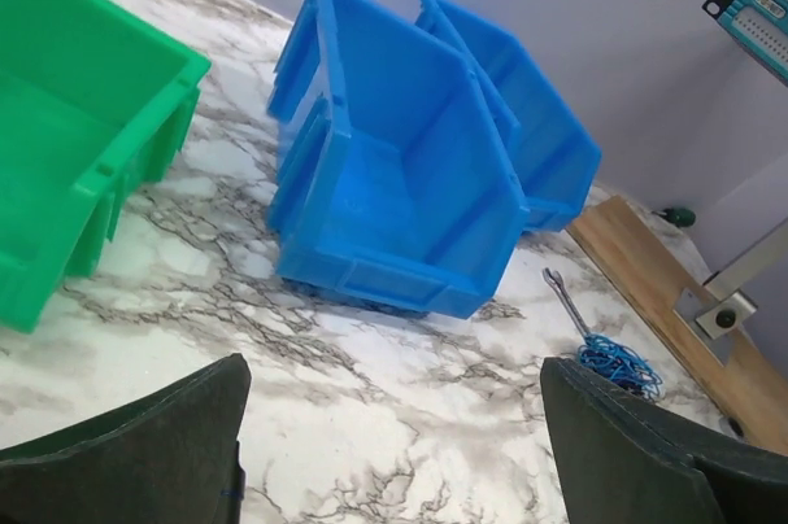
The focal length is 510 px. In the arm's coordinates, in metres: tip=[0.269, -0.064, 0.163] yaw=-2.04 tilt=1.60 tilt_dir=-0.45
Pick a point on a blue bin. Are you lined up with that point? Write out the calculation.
Blue bin: at (399, 209)
Where the gripper would land if lowered vertically: (234, 521)
Gap right in the picture ≈ 0.077 m
Gap up in the picture ≈ 0.287 m
Picture right, in the arm's axes = (cos(yaw), sin(yaw)) = (cos(-2.04), sin(-2.04)) = (-0.452, -0.892)
Picture up, in the arm's axes = (-sin(yaw), cos(yaw)) = (0.892, -0.452)
Move = gap right × picture right + gap up × picture up = 0.077 × (-0.452, -0.892) + 0.287 × (0.892, -0.452) = (0.221, -0.198) m
New position = tip + move = (0.269, -0.064) + (0.221, -0.198) = (0.490, -0.262) m
Length of the move = √(0.221² + (-0.198)²) = 0.297 m
Lined up (within 0.02 m)? 0.297 ≥ 0.02, so no
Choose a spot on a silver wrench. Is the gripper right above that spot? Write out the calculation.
Silver wrench: at (552, 278)
Where the gripper would land if lowered vertically: (234, 521)
Gap right in the picture ≈ 0.272 m
Gap up in the picture ≈ 0.307 m
Picture right, in the arm's axes = (cos(yaw), sin(yaw)) = (cos(-2.04), sin(-2.04)) = (-0.452, -0.892)
Picture up, in the arm's axes = (-sin(yaw), cos(yaw)) = (0.892, -0.452)
Move = gap right × picture right + gap up × picture up = 0.272 × (-0.452, -0.892) + 0.307 × (0.892, -0.452) = (0.151, -0.381) m
New position = tip + move = (0.269, -0.064) + (0.151, -0.381) = (0.420, -0.445) m
Length of the move = √(0.151² + (-0.381)²) = 0.410 m
Lined up (within 0.02 m)? 0.410 ≥ 0.02, so no
